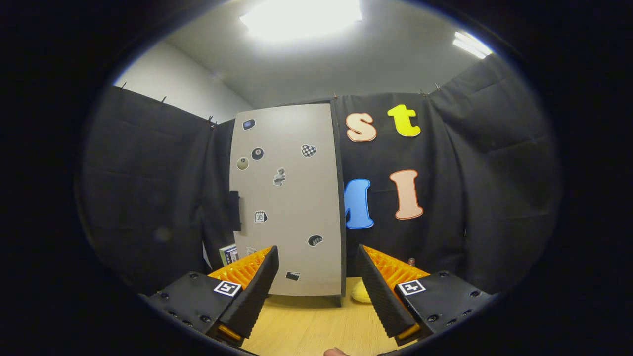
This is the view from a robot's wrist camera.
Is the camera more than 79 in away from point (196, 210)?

no

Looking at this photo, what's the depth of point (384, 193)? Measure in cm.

82.8 cm

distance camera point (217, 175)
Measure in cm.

104.9 cm

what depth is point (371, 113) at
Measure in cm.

88.4 cm

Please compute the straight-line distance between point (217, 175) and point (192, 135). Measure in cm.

48.3 cm

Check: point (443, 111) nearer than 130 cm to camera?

yes

